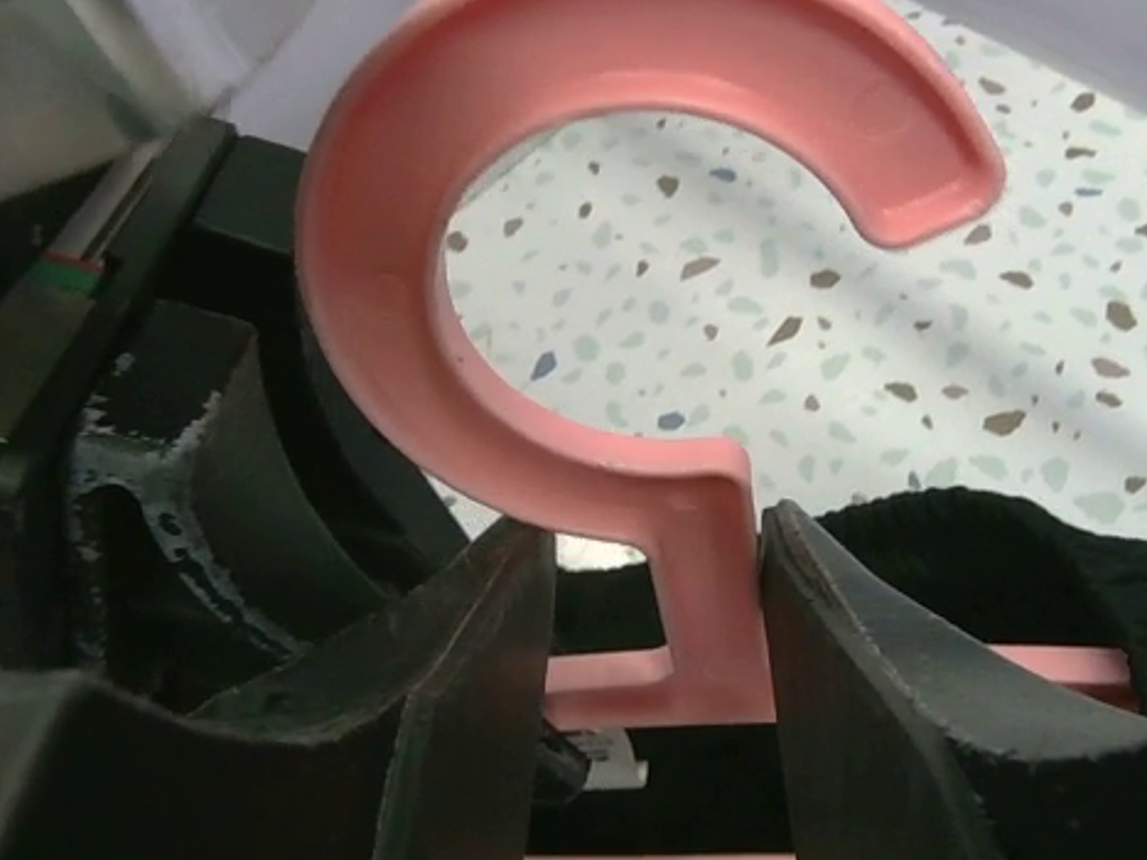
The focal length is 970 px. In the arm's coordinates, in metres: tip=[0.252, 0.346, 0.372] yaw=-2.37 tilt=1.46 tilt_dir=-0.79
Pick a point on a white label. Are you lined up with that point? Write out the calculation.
White label: at (612, 762)
Where the gripper would land, going straight down: (654, 519)
Error right in the image ≈ -0.016 m
Error up in the image ≈ -0.022 m
Image right, in the arm's axes = (cos(yaw), sin(yaw)) = (cos(-2.37), sin(-2.37)) = (-0.717, -0.697)
Image up, in the arm's axes = (-sin(yaw), cos(yaw)) = (0.697, -0.717)
Move = error right × image right + error up × image up = -0.016 × (-0.717, -0.697) + (-0.022) × (0.697, -0.717) = (-0.004, 0.027) m
Target = tip + move = (0.252, 0.346) + (-0.004, 0.027) = (0.248, 0.373) m
Distance to move = √((-0.004)² + 0.027²) = 0.027 m
Lined up (within 0.02 m)? 0.027 ≥ 0.02, so no
